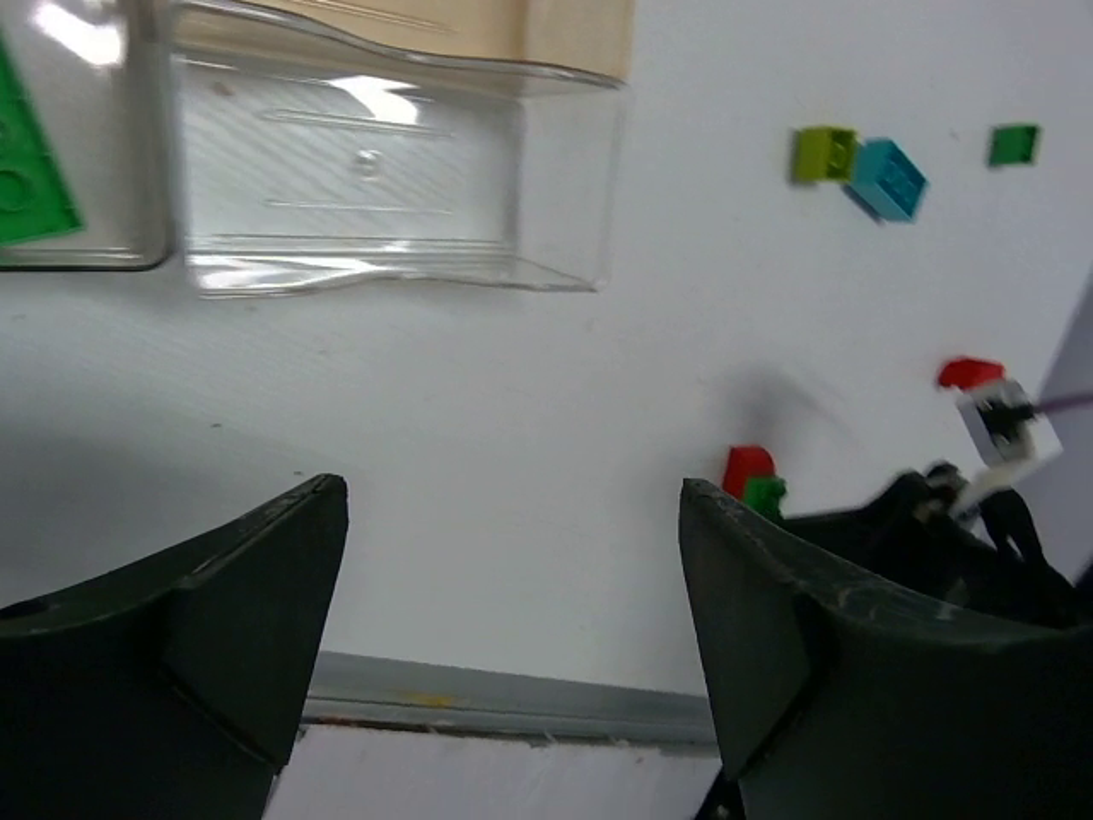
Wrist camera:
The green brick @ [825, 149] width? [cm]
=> approx. 3.9 cm
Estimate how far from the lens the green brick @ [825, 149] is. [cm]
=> approx. 40.3 cm
